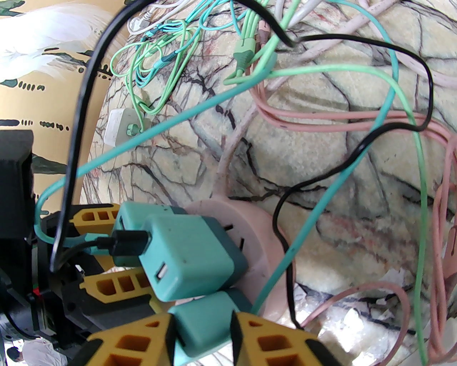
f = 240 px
Determine if the end effector, advanced 5.6 centimeters along its pointing direction, would still be short of the round pink socket at 261,232. nope
For alignment with the round pink socket at 261,232, how should the TCP move across and up or down in its own frame? 2.7 centimeters right, then 0.5 centimeters up
